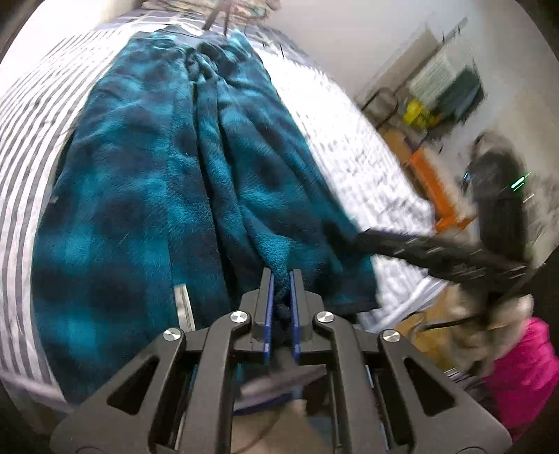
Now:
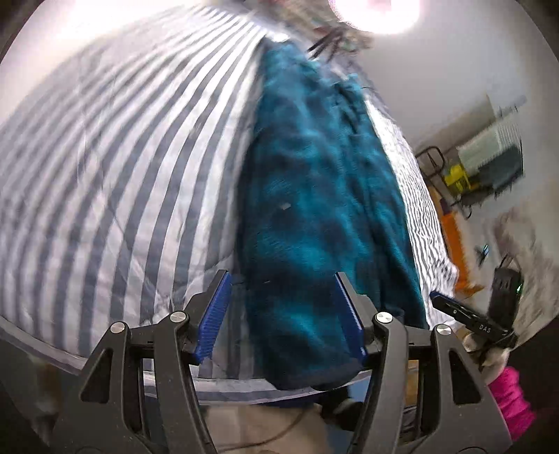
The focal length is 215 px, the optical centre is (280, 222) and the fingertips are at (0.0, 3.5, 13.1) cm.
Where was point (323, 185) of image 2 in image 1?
[118, 156]
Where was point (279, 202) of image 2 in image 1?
[54, 198]
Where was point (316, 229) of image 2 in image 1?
[93, 214]
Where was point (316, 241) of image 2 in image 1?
[89, 228]
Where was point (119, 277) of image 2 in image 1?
out of view
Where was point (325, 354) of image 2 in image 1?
[93, 370]
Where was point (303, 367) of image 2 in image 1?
[70, 385]
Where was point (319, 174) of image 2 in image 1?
[114, 145]
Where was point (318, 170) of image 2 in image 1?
[113, 142]
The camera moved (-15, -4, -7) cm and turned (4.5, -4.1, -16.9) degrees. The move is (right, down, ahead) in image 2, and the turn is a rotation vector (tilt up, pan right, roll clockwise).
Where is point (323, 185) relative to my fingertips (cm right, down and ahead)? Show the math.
Match in image 1: (118, 156)
Lens distortion: too large to triangulate
Depth by eye: about 20.6 cm
Right of the camera = (x - centre x) * depth / focal length = (323 - 280) * 20.6 / 215 = 4.1 cm
Down from the camera = (y - centre y) * depth / focal length = (185 - 222) * 20.6 / 215 = -3.5 cm
From the fingertips = (right, down, depth) - fingertips = (4.1, -3.5, 20.6) - (0.0, 3.5, 13.1) = (4.1, -7.0, 7.5) cm
Between the fingers? no
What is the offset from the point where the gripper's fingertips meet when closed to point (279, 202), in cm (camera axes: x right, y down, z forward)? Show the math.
Match in image 1: (54, 198)
Lens distortion: too large to triangulate
Depth by eye: about 17.4 cm
Right of the camera = (x - centre x) * depth / focal length = (279 - 280) * 17.4 / 215 = -0.1 cm
Down from the camera = (y - centre y) * depth / focal length = (202 - 222) * 17.4 / 215 = -1.6 cm
From the fingertips = (right, down, depth) - fingertips = (-0.1, -1.6, 17.4) - (0.0, 3.5, 13.1) = (-0.1, -5.1, 4.3) cm
Between the fingers? no
